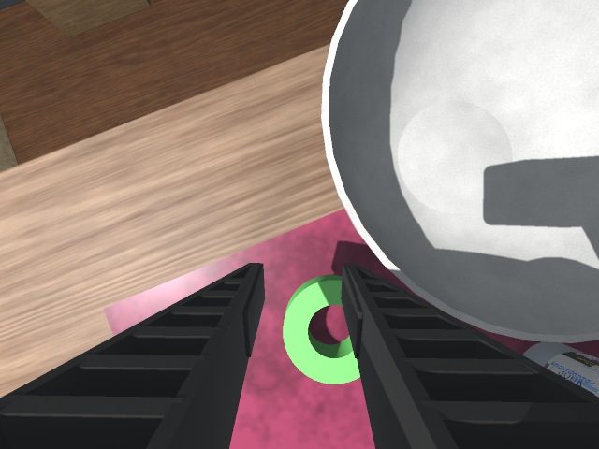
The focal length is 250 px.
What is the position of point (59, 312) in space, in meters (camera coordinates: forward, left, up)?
(0.174, 0.165, -0.061)

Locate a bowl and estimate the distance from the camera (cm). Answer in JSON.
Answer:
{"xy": [474, 154], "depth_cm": 17.2}

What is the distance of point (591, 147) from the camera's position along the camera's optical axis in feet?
0.502

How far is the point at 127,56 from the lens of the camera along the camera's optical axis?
3.413ft

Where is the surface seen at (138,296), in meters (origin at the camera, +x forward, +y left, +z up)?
(0.174, 0.111, -0.049)

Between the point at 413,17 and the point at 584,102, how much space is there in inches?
4.60

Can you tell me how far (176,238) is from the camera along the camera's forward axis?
0.175 metres

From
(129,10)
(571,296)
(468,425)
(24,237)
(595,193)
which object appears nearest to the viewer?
(468,425)

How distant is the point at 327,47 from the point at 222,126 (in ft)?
0.307

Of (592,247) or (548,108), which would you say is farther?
(548,108)

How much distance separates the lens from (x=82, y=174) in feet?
0.583

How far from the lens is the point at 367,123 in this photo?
0.161 m

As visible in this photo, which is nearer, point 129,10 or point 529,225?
point 529,225

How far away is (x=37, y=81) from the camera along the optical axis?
103.9 cm

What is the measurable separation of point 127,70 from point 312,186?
1.272 m

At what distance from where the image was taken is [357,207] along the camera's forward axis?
5.29 inches

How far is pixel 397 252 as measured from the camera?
0.453ft

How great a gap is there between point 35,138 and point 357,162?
1448 mm
